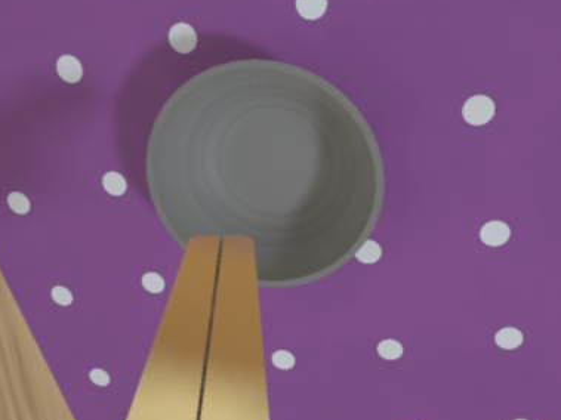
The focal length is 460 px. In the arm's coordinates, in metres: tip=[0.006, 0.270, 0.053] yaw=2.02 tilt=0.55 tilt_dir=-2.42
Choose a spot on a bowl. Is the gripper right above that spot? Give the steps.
Bowl: at (267, 167)
Going straight down, the gripper lands at: (283, 146)
Offset right in the image ≈ -0.007 m
Offset up in the image ≈ -0.010 m
Image right, in the arm's axes = (cos(yaw), sin(yaw)) = (cos(2.02), sin(2.02)) = (-0.434, 0.901)
Image up, in the arm's axes = (-sin(yaw), cos(yaw)) = (-0.901, -0.434)
Move = offset right × image right + offset up × image up = -0.007 × (-0.434, 0.901) + (-0.010) × (-0.901, -0.434) = (0.012, -0.002) m
New position = tip + move = (0.006, 0.270) + (0.012, -0.002) = (0.018, 0.268) m
Length of the move = √(0.012² + (-0.002)²) = 0.012 m
Lined up (within 0.02 m)? 0.012 < 0.02, so yes
